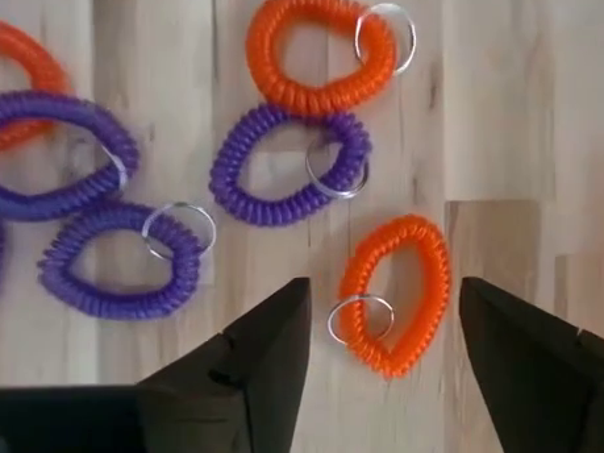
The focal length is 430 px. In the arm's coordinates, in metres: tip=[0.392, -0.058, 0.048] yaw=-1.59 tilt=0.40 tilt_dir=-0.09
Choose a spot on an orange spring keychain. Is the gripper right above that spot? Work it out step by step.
Orange spring keychain: at (394, 290)
Going straight down, the gripper lands at: (374, 278)
Gap right in the image: about 0.008 m
Gap up in the image: about -0.005 m
Image right, in the arm's axes = (cos(yaw), sin(yaw)) = (cos(-1.59), sin(-1.59)) = (-0.019, -1.000)
Image up, in the arm's axes = (-sin(yaw), cos(yaw)) = (1.000, -0.019)
Move = gap right * image right + gap up * image up = 0.008 * (-0.019, -1.000) + (-0.005) * (1.000, -0.019) = (-0.005, -0.008) m
New position = tip + move = (0.392, -0.058) + (-0.005, -0.008) = (0.387, -0.066) m
Length of the move = sqrt((-0.005)^2 + (-0.008)^2) = 0.009 m
Lined up (within 0.02 m)? 0.009 < 0.02, so yes
